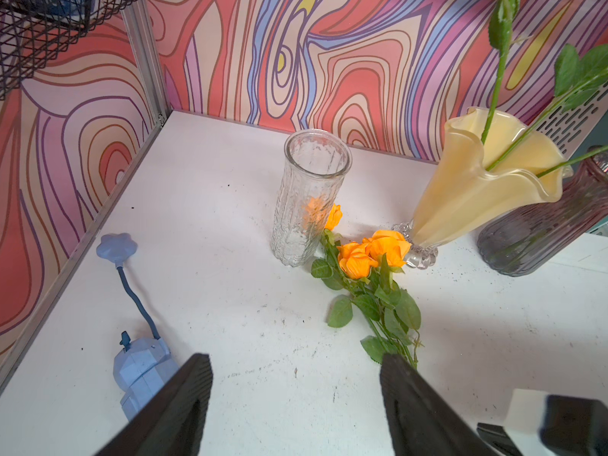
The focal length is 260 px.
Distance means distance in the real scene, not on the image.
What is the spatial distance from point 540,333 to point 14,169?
0.795m

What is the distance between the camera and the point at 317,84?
55.6cm

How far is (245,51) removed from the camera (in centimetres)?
50.9

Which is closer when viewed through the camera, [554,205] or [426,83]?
[554,205]

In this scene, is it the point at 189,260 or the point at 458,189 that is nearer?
the point at 458,189

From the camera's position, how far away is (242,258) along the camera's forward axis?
41.0 centimetres

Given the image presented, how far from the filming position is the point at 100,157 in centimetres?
43.8

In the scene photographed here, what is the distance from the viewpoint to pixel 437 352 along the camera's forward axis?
1.281ft

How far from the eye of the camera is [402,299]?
41.0cm

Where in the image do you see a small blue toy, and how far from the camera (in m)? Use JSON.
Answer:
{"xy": [141, 367], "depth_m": 0.263}

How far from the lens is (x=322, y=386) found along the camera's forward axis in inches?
13.23

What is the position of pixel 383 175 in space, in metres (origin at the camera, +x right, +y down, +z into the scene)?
(0.180, -0.113, 0.587)

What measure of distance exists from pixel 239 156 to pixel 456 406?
53.4 cm

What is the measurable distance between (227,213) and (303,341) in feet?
0.780

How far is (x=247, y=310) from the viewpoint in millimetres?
368

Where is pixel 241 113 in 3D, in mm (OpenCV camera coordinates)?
(-152, -261, 607)

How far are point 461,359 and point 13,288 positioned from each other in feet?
2.059

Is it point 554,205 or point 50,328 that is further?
point 554,205
